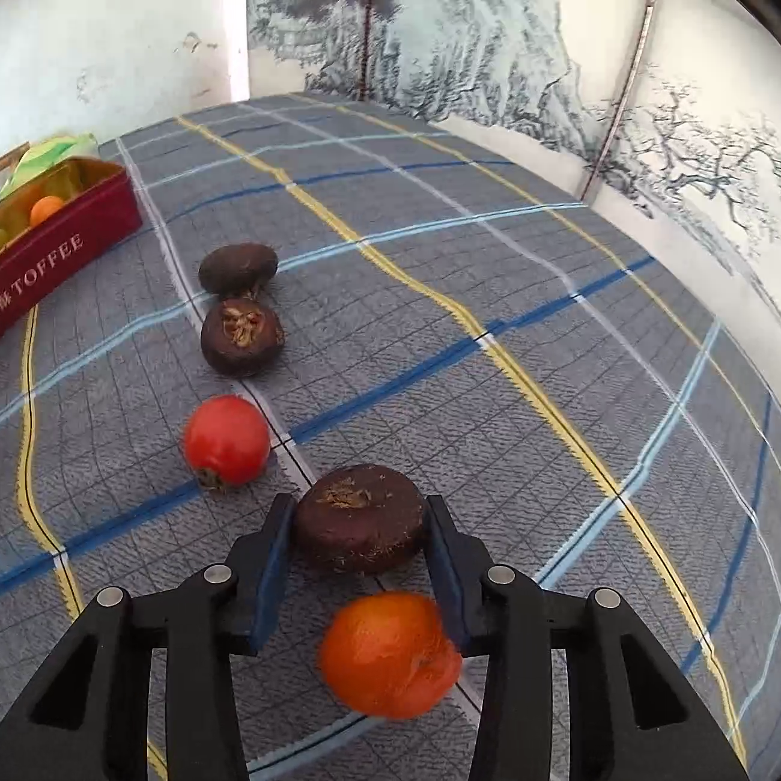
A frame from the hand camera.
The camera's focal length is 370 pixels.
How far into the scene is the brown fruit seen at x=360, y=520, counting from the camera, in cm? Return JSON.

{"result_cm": 10.0}

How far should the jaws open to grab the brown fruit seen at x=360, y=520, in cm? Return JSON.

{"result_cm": 3.8}

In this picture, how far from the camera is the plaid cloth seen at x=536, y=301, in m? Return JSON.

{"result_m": 0.204}

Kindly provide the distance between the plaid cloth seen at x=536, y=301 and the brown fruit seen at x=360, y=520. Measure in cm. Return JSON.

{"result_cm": 18.1}

